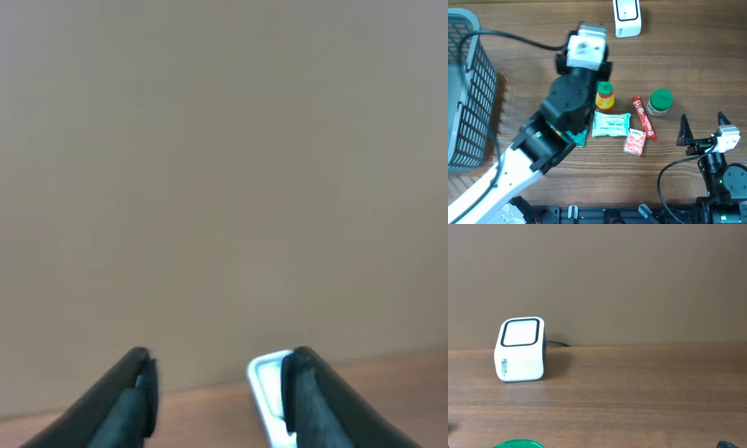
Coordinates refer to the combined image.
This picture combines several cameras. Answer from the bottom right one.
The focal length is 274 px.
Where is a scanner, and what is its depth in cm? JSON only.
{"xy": [521, 350], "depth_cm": 49.8}
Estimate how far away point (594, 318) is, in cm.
61.3
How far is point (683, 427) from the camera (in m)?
0.37
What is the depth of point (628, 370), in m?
0.53
